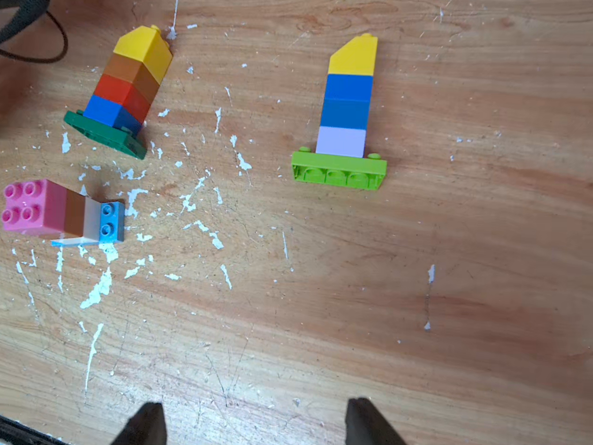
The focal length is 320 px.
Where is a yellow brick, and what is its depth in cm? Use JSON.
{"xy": [354, 59], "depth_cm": 23.1}
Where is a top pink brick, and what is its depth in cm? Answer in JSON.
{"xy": [33, 214], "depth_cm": 21.1}
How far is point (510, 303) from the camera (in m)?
0.212
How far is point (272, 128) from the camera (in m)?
0.267
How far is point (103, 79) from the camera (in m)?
0.271
